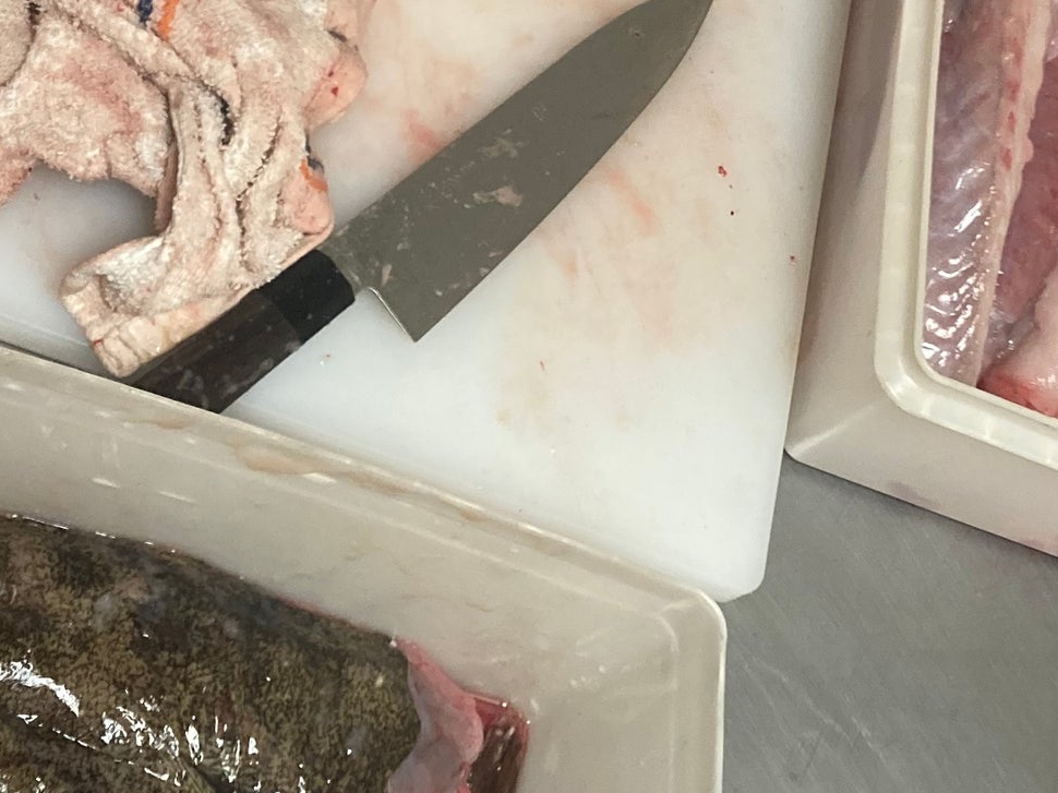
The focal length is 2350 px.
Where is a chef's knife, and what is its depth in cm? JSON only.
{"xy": [445, 209], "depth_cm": 85.6}
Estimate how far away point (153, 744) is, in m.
0.758
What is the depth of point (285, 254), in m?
0.811
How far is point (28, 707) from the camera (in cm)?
74.7
